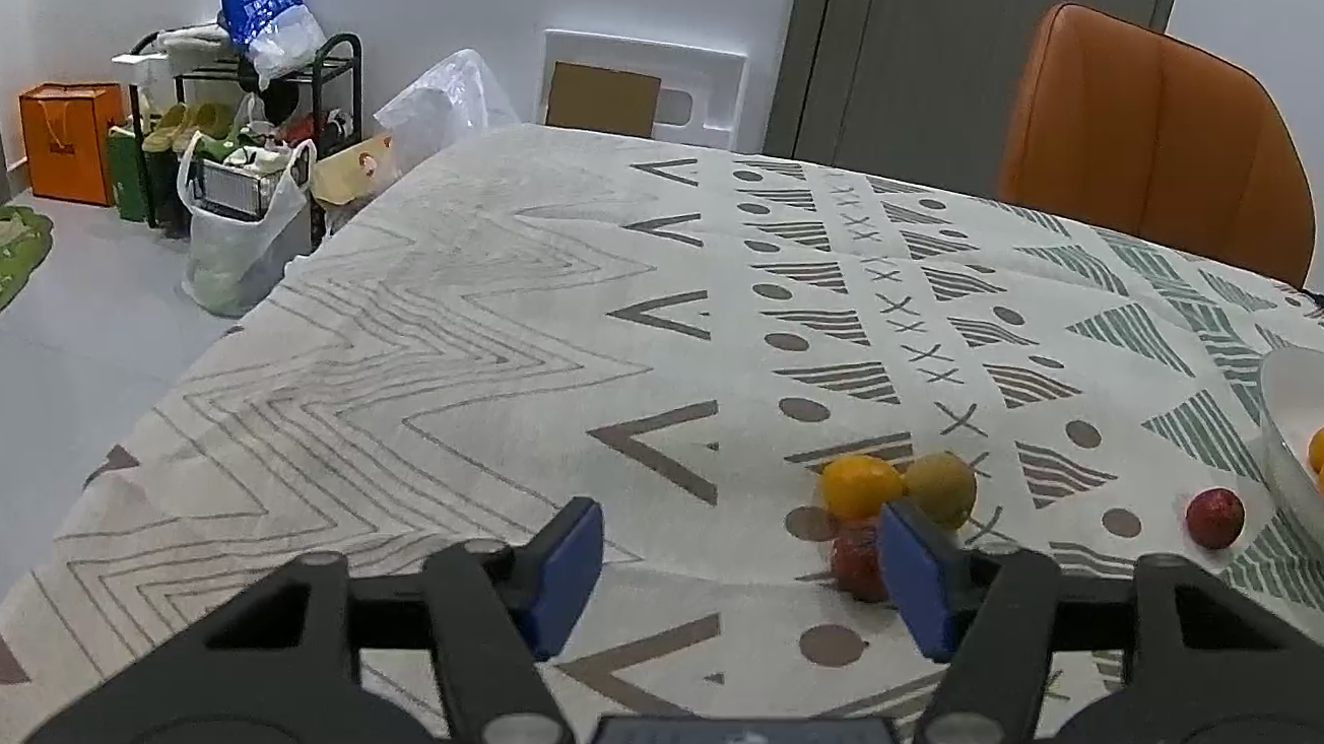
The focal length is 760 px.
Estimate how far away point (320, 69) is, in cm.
139.9
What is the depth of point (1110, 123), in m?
0.731
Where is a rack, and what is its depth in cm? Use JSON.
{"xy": [325, 65], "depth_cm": 151.8}
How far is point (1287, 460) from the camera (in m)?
0.255
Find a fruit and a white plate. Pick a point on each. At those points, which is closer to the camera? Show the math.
Fruit: pixel (855, 482), depth ≈ 23.3 cm
White plate: pixel (1312, 391), depth ≈ 33.3 cm
Compare the depths: 23.3 < 33.3
Closer to the camera: fruit
